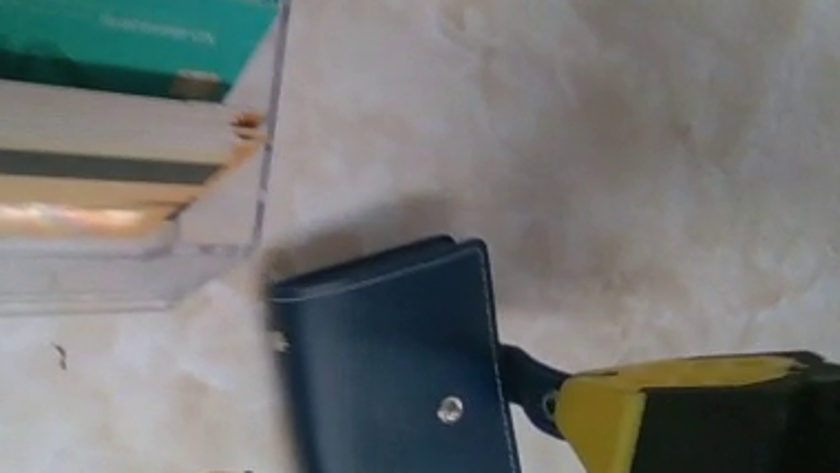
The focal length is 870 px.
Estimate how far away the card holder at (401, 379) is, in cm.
27.7
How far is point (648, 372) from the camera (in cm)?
25.2
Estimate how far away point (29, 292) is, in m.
0.22
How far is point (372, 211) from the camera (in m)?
0.29
